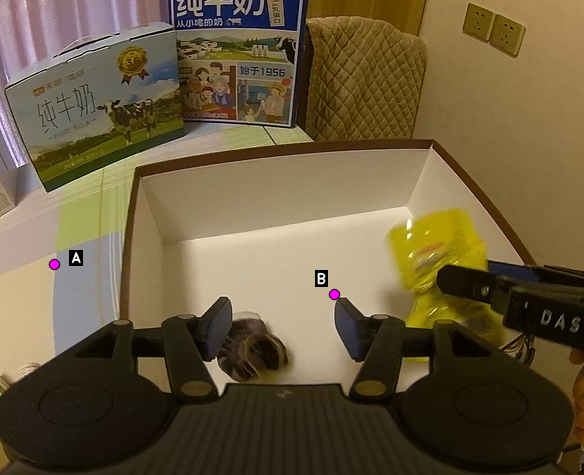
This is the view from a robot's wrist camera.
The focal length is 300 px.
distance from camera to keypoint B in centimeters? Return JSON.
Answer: {"value_cm": 31.9}
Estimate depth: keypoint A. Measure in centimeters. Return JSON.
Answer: {"value_cm": 29.6}
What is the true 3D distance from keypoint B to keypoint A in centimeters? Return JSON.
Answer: {"value_cm": 35.9}
